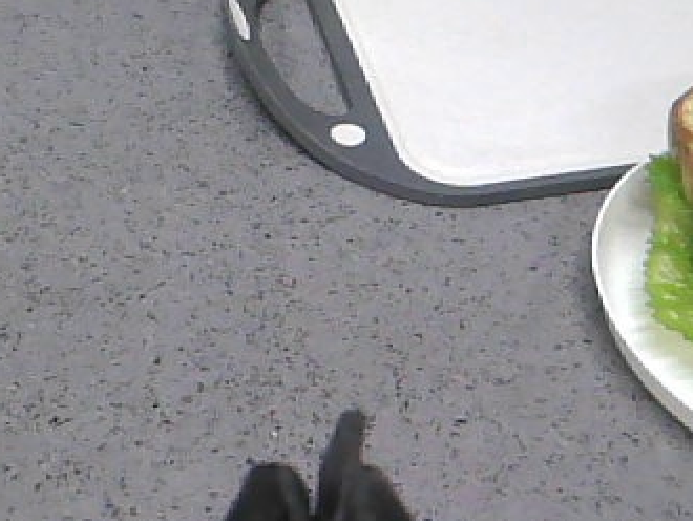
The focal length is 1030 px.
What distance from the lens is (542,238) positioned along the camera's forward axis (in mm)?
415

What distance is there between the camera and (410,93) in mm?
474

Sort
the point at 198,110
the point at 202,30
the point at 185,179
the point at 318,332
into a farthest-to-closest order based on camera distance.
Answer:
the point at 202,30 > the point at 198,110 > the point at 185,179 > the point at 318,332

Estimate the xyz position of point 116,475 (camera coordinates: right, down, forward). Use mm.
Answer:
(-74, 69, 328)

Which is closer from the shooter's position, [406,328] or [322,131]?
[406,328]

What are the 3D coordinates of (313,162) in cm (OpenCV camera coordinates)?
(-1.4, -4.2, 44.5)

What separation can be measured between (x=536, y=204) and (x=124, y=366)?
7.18 inches

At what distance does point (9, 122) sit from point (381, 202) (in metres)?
0.17

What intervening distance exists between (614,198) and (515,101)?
8.6 cm

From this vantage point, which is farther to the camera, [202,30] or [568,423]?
[202,30]

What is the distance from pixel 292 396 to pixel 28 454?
0.293 ft

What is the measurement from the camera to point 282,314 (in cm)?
38.0

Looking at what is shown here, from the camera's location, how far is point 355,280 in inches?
15.55

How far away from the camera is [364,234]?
0.41 m

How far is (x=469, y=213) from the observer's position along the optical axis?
426 mm

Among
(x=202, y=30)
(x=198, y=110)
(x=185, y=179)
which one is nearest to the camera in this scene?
(x=185, y=179)

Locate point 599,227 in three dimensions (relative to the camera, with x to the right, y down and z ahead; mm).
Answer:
(95, -12, 391)

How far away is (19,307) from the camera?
37.9 cm

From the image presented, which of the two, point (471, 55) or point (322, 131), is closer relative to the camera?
point (322, 131)

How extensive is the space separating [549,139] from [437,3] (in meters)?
0.12

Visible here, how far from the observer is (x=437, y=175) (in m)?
0.43

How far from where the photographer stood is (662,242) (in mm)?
379

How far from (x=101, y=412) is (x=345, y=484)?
24.7 cm
